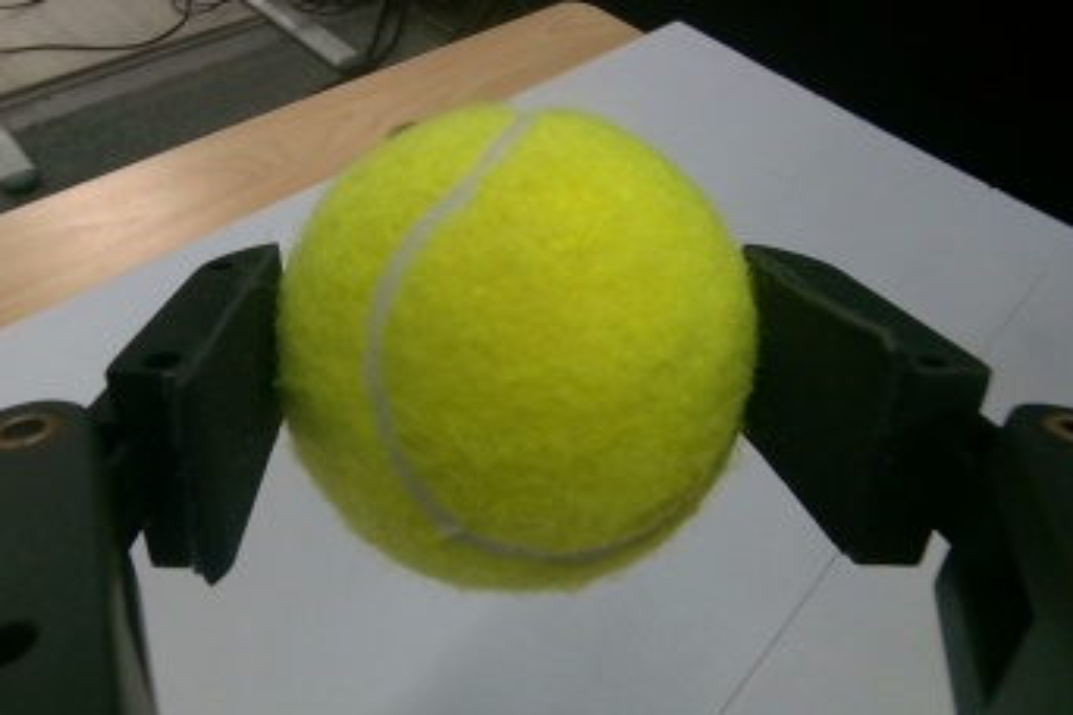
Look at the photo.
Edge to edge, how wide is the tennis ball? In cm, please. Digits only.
6.8
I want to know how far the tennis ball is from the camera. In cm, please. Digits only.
8.3
